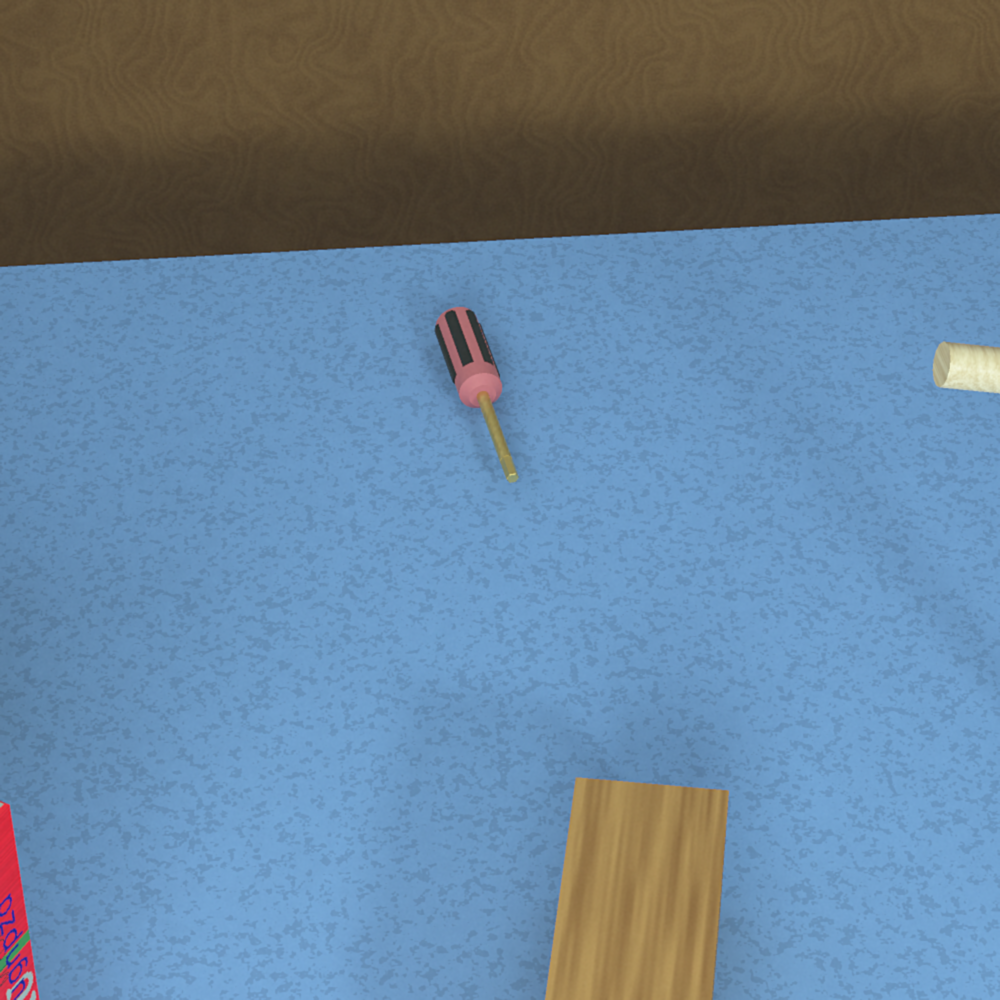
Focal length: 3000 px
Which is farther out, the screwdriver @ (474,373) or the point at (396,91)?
the point at (396,91)

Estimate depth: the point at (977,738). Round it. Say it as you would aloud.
ninety-five centimetres

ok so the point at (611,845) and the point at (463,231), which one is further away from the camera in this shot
the point at (463,231)

